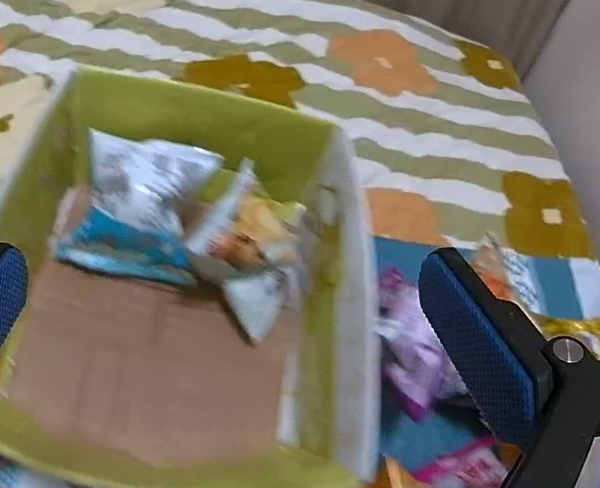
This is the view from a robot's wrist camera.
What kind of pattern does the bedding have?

Stripes with large flowers

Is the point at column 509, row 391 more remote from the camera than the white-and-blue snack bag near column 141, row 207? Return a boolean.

False

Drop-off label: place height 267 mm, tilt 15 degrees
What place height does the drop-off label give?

The label gives a place height of 267 mm.

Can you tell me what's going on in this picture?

A gripper with blue pads is over a bed beside a green-sided box holding two snack packets, with more colorful packets lying to the right of it.

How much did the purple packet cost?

I can't tell its price from the photo.

